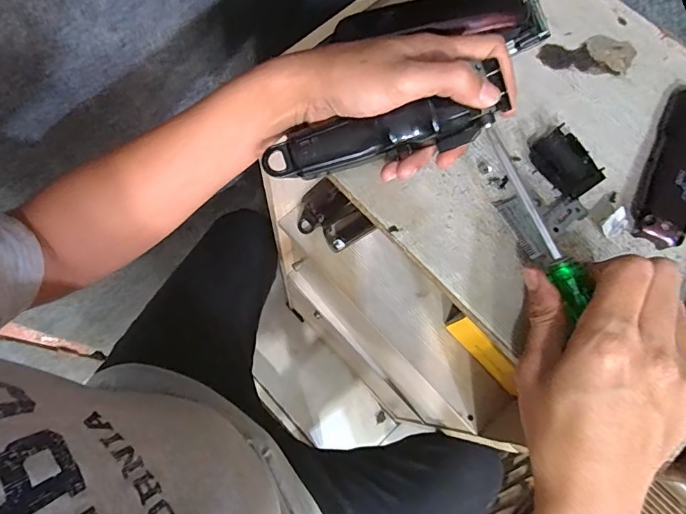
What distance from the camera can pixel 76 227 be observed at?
1.135ft

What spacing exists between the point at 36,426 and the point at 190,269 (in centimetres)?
47.5

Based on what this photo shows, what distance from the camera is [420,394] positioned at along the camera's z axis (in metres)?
0.749

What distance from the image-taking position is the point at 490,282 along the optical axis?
344 millimetres

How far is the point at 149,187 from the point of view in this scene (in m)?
0.345

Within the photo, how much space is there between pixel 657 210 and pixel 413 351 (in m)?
0.325

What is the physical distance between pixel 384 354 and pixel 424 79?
58.2 centimetres

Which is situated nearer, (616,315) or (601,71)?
(616,315)

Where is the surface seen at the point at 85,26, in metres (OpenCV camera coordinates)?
(-0.256, -0.228, 0.439)

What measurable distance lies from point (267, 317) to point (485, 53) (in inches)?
38.42

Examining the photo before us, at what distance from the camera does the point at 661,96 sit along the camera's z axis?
1.300 feet

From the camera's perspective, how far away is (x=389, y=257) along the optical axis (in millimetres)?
638

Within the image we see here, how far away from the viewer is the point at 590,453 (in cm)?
25.5

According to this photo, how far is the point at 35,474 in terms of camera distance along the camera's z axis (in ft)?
0.721

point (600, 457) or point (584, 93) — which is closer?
point (600, 457)

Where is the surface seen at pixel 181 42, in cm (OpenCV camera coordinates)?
(-19.5, -25.8, 54.0)

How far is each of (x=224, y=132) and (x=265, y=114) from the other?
3.3 centimetres

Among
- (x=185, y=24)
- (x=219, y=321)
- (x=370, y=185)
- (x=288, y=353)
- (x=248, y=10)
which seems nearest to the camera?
(x=370, y=185)

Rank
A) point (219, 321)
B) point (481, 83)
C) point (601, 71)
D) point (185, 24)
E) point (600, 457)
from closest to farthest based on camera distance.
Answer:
1. point (600, 457)
2. point (481, 83)
3. point (601, 71)
4. point (185, 24)
5. point (219, 321)

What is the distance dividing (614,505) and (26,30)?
56.5 centimetres

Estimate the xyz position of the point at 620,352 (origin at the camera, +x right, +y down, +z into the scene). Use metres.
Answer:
(0.145, 0.050, 0.254)

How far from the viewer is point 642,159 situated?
380 mm

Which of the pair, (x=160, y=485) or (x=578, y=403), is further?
(x=160, y=485)
